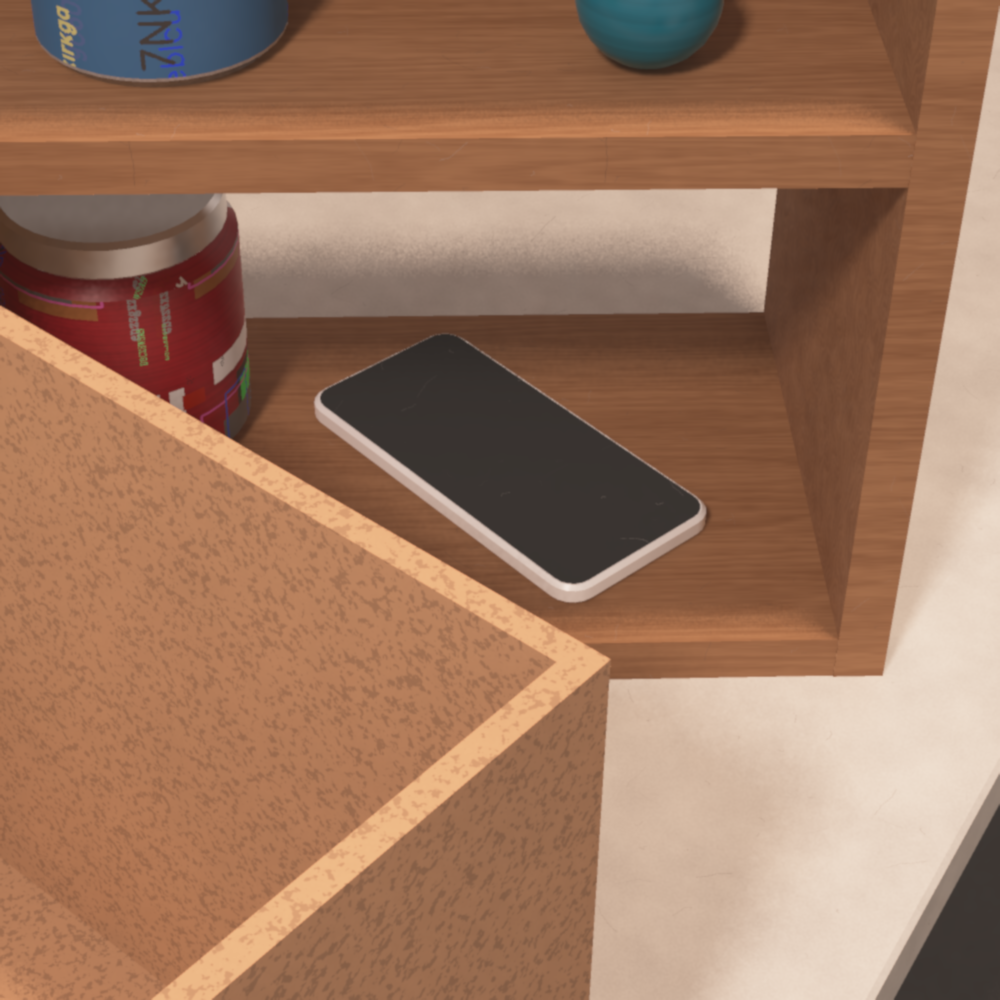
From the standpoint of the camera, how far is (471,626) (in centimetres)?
43.6

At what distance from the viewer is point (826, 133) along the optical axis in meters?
0.602

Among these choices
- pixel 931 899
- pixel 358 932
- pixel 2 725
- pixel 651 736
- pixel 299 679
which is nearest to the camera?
pixel 358 932

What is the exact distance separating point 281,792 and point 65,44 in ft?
0.751

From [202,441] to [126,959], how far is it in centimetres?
22.3

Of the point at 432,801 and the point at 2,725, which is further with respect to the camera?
the point at 2,725

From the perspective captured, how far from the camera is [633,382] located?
834mm

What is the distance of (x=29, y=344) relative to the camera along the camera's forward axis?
0.502m

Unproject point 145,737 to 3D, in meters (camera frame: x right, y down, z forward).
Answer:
(-0.091, 0.061, 0.558)

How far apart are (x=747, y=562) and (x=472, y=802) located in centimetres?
36.4

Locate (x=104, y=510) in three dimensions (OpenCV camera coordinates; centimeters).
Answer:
(-9.4, 0.2, 51.3)

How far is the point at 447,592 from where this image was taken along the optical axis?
1.436 feet

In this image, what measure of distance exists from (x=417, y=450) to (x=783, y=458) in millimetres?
135

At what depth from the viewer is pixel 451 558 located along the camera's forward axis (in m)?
0.754

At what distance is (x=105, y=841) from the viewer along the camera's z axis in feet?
1.992

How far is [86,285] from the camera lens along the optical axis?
0.728m

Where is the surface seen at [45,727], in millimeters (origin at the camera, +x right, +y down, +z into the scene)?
(-125, 62, 596)

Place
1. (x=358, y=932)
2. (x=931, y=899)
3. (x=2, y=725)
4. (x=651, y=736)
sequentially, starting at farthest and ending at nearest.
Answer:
(x=651, y=736) > (x=931, y=899) > (x=2, y=725) > (x=358, y=932)

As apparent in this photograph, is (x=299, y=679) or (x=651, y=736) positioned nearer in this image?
(x=299, y=679)

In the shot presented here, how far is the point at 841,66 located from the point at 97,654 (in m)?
0.273

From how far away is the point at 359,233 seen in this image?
0.943 meters

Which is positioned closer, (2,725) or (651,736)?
(2,725)

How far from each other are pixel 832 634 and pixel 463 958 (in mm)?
323
